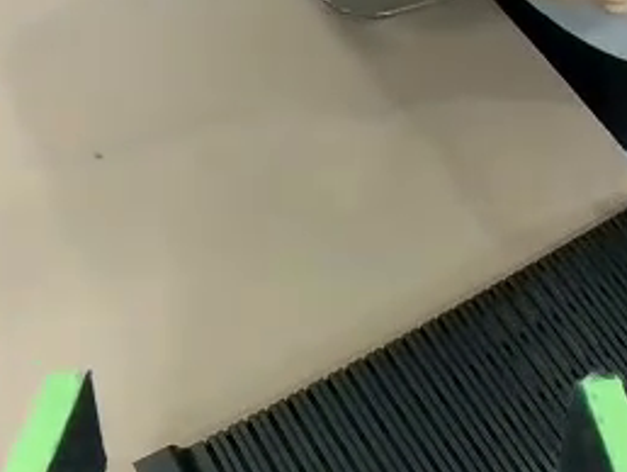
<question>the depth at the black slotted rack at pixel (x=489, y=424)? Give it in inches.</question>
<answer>23.6 inches</answer>
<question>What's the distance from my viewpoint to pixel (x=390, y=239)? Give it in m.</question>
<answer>0.690 metres</answer>
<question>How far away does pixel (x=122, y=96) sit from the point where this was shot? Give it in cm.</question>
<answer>74.9 centimetres</answer>
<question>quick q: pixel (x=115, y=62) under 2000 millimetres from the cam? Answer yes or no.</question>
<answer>Yes</answer>
